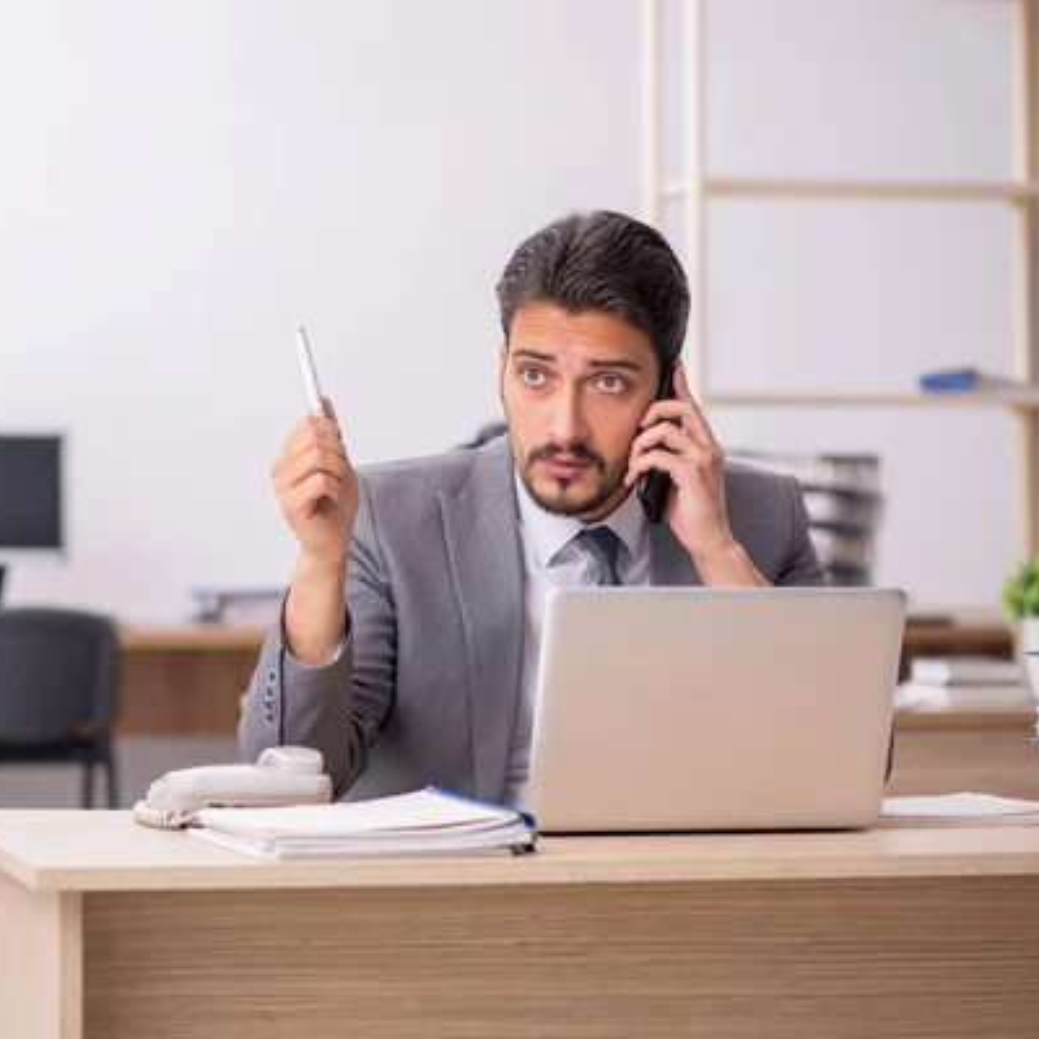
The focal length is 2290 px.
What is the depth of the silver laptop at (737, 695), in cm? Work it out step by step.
Opposite edges: (533, 714), (894, 714)
Real size parallel to the image plane ~ 29.9 cm
Apparent size = 894 - 533 = 361 px
Depth = focal length * real size / apparent size = 2290 * 29.9 / 361 = 189.7 cm
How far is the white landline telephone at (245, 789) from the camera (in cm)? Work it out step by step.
Opposite edges: (132, 809), (329, 776)
Real size parallel to the image plane ~ 17.0 cm
Apparent size = sqrt((329 - 132)**2 + (809 - 776)**2) = 200 px
Depth = focal length * real size / apparent size = 2290 * 17.0 / 200 = 194.7 cm
